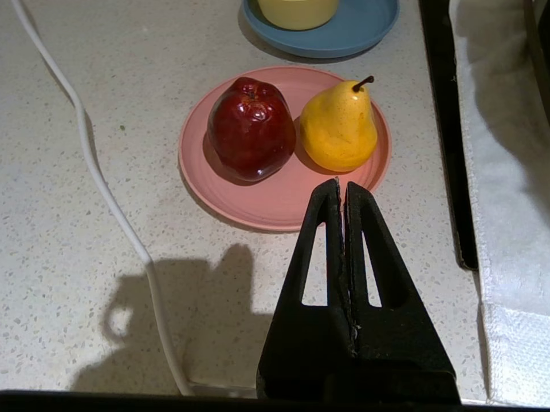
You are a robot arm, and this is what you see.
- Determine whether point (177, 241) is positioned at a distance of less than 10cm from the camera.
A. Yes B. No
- B
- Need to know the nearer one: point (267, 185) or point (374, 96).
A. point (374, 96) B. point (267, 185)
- B
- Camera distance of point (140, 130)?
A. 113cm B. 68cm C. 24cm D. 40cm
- D
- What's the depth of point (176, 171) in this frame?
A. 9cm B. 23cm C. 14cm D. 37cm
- D
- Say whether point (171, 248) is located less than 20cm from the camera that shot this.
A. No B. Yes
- A
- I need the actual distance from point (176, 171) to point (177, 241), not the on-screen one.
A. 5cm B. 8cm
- B
